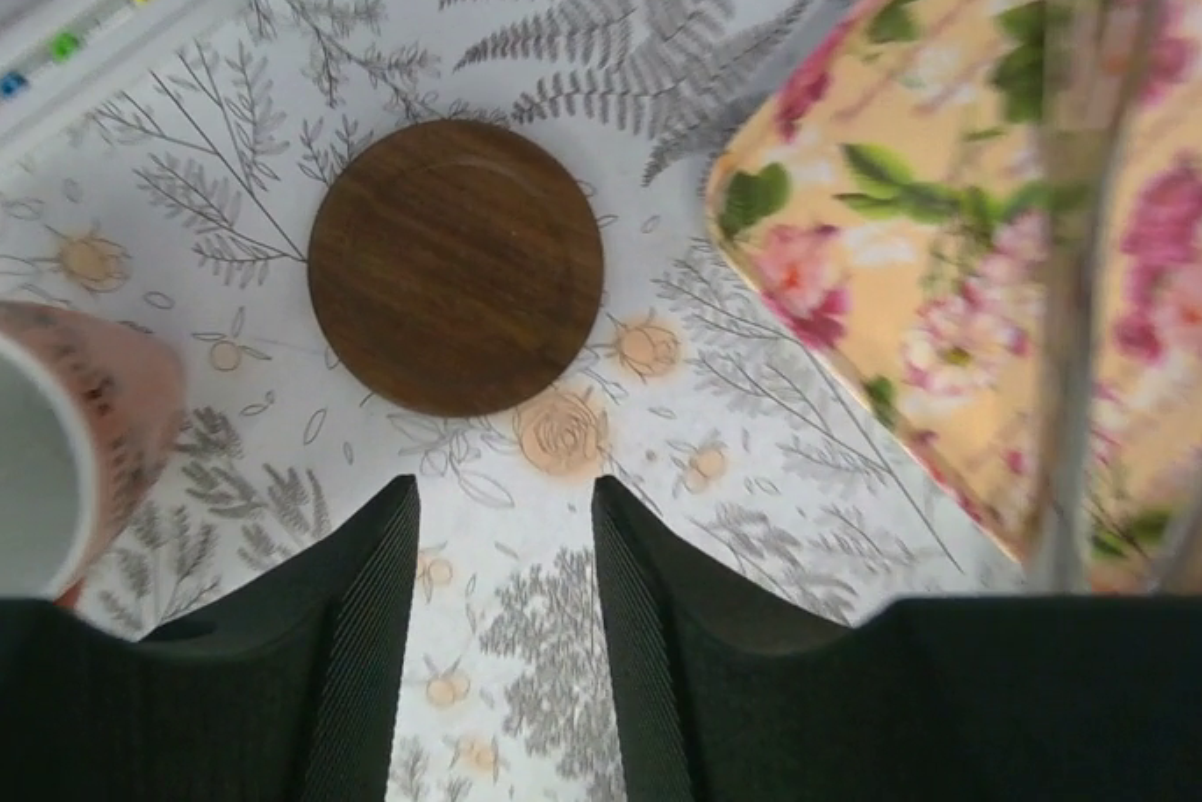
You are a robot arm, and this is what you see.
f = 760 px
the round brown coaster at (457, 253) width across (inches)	3.5
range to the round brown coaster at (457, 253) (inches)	9.0
